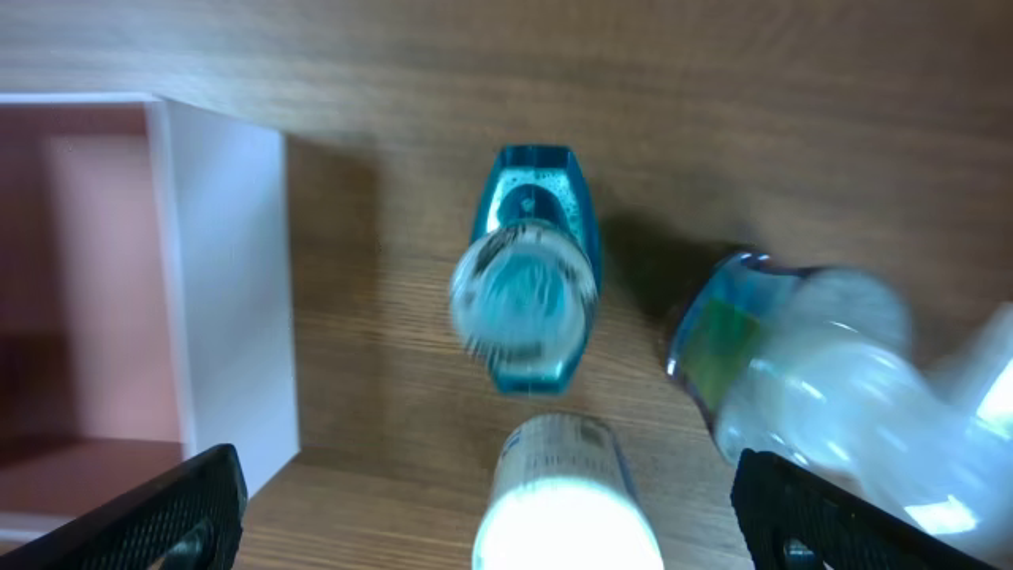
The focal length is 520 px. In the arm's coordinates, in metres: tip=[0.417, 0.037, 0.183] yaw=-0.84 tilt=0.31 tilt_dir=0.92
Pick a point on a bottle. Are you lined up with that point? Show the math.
Bottle: at (526, 282)
Where the gripper would land: (524, 302)
Offset right in the image ≈ 0.004 m
Offset up in the image ≈ 0.033 m
Image right, in the arm's axes = (cos(yaw), sin(yaw)) = (cos(-0.84), sin(-0.84)) = (0.667, -0.745)
Image up, in the arm's axes = (-sin(yaw), cos(yaw)) = (0.745, 0.667)
Move = offset right × image right + offset up × image up = 0.004 × (0.667, -0.745) + 0.033 × (0.745, 0.667) = (0.027, 0.019) m
Target = tip + move = (0.417, 0.037) + (0.027, 0.019) = (0.444, 0.056) m
Distance to move = √(0.027² + 0.019²) = 0.033 m
Lined up (within 0.02 m)? 0.033 ≥ 0.02, so no
